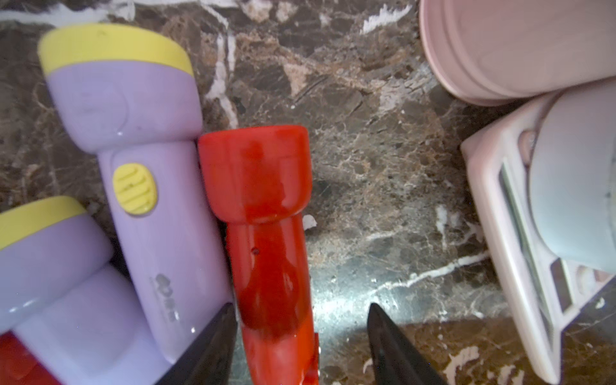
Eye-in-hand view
Cam view up-or-down from the gripper's centerline for the lilac flashlight @ (x=146, y=167) ... up
the red flashlight @ (x=266, y=200) distance (gripper tips) ... 2 inches
the lilac flashlight @ (x=146, y=167) offset left or right of the jaws ... left: 2 inches
